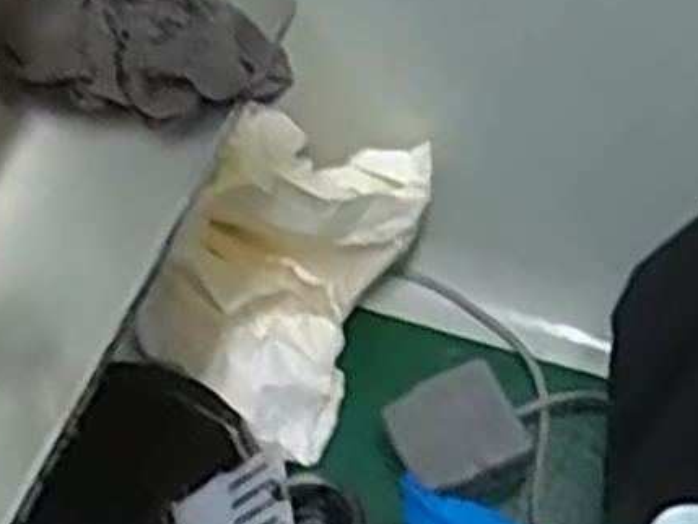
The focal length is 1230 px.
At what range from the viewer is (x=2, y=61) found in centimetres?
59.8

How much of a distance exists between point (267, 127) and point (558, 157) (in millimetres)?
191

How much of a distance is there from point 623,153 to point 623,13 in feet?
0.347

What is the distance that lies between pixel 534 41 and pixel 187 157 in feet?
0.875

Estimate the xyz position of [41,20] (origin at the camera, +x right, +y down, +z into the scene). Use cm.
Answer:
(-14.6, -11.5, 58.1)

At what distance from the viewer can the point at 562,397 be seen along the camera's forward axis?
2.756 feet

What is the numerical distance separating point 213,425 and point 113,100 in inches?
9.70

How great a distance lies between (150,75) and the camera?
582 millimetres

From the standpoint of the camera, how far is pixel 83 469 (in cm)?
73.1

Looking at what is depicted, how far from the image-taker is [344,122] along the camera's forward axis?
0.879 m

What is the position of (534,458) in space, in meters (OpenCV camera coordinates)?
(0.119, 0.127, 0.810)

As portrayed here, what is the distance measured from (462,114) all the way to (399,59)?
5.7 centimetres

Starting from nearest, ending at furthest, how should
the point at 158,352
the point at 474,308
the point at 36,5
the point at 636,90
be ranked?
the point at 36,5 → the point at 636,90 → the point at 158,352 → the point at 474,308

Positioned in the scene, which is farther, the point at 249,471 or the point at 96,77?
the point at 249,471

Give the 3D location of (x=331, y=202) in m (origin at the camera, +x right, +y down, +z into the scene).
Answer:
(-0.011, -0.036, 0.762)

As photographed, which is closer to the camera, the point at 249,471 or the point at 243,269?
the point at 249,471

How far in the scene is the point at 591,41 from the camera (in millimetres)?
742

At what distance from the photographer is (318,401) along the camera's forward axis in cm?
82.1

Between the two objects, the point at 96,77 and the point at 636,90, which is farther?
the point at 636,90

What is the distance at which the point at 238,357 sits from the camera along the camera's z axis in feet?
2.663

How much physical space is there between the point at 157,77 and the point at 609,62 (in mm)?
294

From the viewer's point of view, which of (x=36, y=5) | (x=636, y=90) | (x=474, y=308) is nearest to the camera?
(x=36, y=5)

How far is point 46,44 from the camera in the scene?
1.922ft
